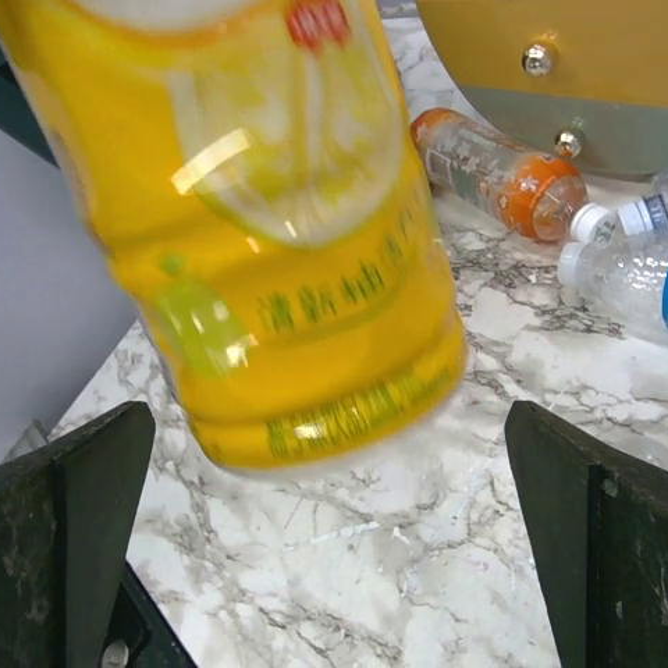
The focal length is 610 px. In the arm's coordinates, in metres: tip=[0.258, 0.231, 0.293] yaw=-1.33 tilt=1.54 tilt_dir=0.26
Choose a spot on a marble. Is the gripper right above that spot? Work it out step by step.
Marble: pixel (355, 564)
Going straight down, the gripper lands at: (594, 626)
Error right in the image ≈ -0.157 m
Error up in the image ≈ 0.060 m
Image right, in the arm's axes = (cos(yaw), sin(yaw)) = (cos(-1.33), sin(-1.33)) = (0.238, -0.971)
Image up, in the arm's axes = (-sin(yaw), cos(yaw)) = (0.971, 0.238)
Move = error right · image right + error up · image up = -0.157 · (0.238, -0.971) + 0.060 · (0.971, 0.238) = (0.021, 0.167) m
New position = tip + move = (0.258, 0.231) + (0.021, 0.167) = (0.279, 0.398) m
Distance to move = √(0.021² + 0.167²) = 0.168 m
Lined up (within 0.02 m)? 0.168 ≥ 0.02, so no
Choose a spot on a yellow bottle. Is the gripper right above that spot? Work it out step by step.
Yellow bottle: pixel (220, 110)
Going straight down, the gripper lands at: (594, 626)
Error right in the image ≈ 0.028 m (as if seen from straight overhead; perspective puts the point's pixel left of the landing spot)
Error up in the image ≈ 0.005 m
Image right, in the arm's axes = (cos(yaw), sin(yaw)) = (cos(-1.33), sin(-1.33)) = (0.238, -0.971)
Image up, in the arm's axes = (-sin(yaw), cos(yaw)) = (0.971, 0.238)
Move = error right · image right + error up · image up = 0.028 · (0.238, -0.971) + 0.005 · (0.971, 0.238) = (0.012, -0.026) m
New position = tip + move = (0.258, 0.231) + (0.012, -0.026) = (0.270, 0.205) m
Distance to move = √(0.012² + (-0.026)²) = 0.029 m
Lined up (within 0.02 m)? 0.029 ≥ 0.02, so no
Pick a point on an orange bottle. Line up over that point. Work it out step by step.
Orange bottle: pixel (515, 181)
Going straight down, the gripper lands at: (594, 626)
Error right in the image ≈ 0.032 m (as if seen from straight overhead; perspective puts the point's pixel left of the landing spot)
Error up in the image ≈ 0.293 m
Image right, in the arm's axes = (cos(yaw), sin(yaw)) = (cos(-1.33), sin(-1.33)) = (0.238, -0.971)
Image up, in the arm's axes = (-sin(yaw), cos(yaw)) = (0.971, 0.238)
Move = error right · image right + error up · image up = 0.032 · (0.238, -0.971) + 0.293 · (0.971, 0.238) = (0.292, 0.039) m
New position = tip + move = (0.258, 0.231) + (0.292, 0.039) = (0.550, 0.270) m
Distance to move = √(0.292² + 0.039²) = 0.295 m
Lined up already (within 0.02 m)? 0.295 ≥ 0.02, so no
